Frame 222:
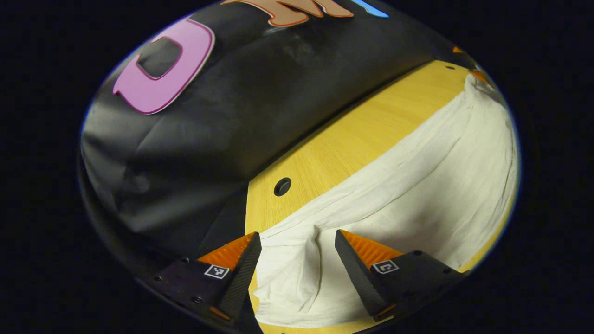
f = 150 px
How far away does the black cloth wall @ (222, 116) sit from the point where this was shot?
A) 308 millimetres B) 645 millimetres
A)
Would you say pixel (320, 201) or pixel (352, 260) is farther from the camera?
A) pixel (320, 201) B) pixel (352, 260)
A)
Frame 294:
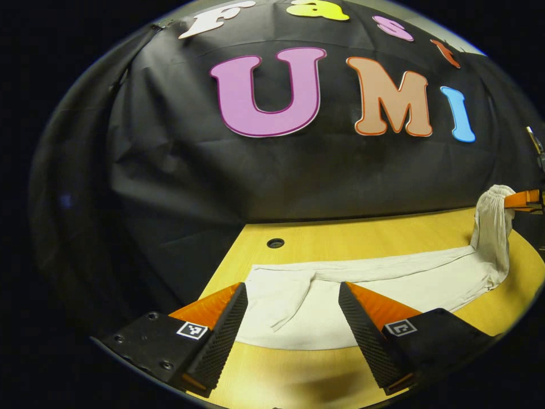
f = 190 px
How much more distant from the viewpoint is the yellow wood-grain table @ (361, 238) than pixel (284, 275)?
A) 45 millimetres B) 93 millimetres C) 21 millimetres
B)
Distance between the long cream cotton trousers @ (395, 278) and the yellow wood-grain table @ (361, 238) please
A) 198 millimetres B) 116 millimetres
A)
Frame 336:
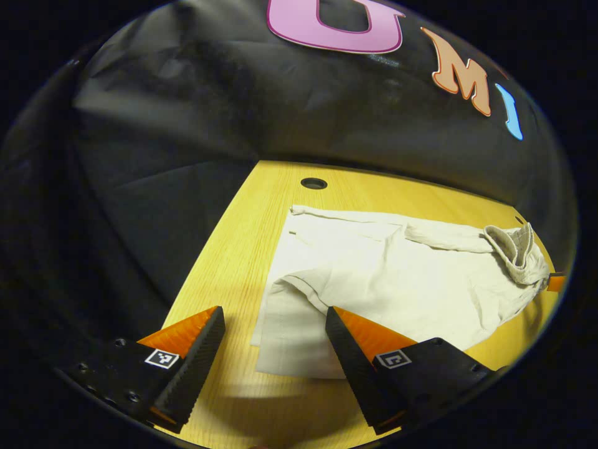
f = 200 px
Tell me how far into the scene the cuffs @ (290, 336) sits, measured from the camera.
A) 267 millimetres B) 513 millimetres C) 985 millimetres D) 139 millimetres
D)
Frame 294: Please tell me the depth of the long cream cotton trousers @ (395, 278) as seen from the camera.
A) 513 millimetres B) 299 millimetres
B)
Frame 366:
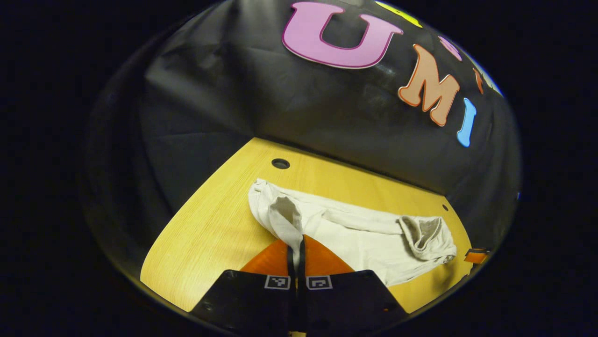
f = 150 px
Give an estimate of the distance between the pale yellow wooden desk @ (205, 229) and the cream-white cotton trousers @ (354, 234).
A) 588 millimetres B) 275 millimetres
B)
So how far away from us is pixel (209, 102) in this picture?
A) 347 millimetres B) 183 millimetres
A)
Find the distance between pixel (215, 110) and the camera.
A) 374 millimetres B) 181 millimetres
A)
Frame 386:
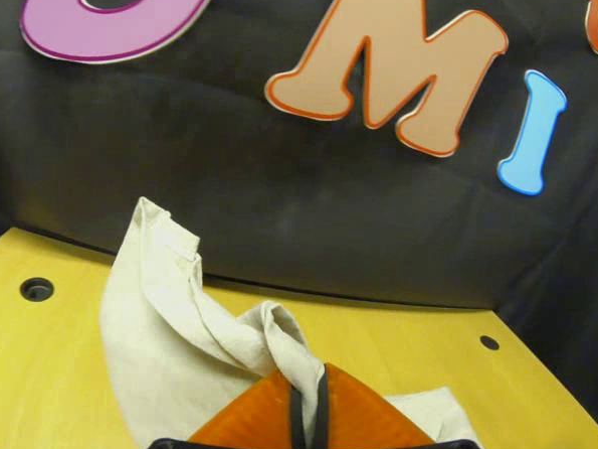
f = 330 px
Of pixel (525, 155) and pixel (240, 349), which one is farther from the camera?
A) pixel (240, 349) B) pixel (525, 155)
B)
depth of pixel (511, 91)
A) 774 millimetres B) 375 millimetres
B)
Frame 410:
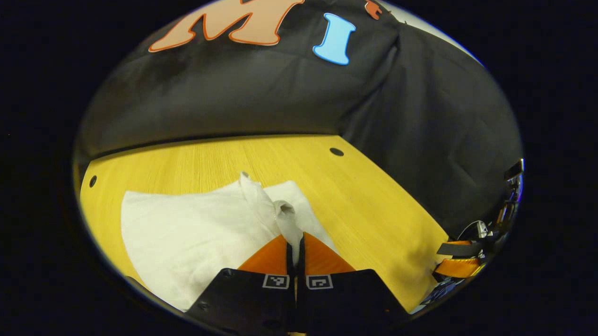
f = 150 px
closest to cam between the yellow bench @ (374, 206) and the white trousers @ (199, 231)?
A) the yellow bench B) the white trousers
B)
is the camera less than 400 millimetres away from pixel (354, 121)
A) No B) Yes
A)
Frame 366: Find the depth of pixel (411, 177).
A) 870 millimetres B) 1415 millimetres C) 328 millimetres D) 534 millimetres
D)
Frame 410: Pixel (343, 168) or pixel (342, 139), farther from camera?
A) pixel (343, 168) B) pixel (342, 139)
B)
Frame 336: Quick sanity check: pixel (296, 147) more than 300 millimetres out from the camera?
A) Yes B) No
A)
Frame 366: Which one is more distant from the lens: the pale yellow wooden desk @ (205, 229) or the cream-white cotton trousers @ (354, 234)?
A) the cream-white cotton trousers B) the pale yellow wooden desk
A)
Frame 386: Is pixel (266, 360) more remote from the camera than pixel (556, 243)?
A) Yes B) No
B)
